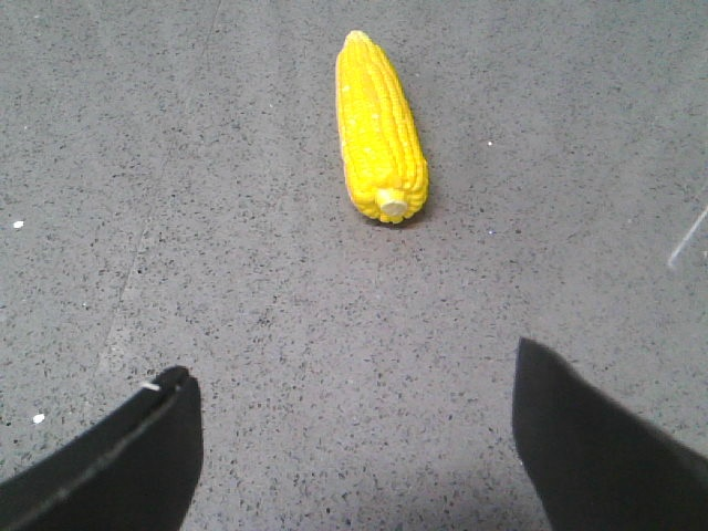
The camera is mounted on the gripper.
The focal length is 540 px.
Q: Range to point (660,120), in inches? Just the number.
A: 16.1
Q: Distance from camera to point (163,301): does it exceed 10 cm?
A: yes
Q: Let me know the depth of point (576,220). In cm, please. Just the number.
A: 35.2
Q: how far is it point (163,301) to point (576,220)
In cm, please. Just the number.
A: 26.0
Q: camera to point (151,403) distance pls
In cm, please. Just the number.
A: 9.5
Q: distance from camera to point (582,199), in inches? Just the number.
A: 14.2
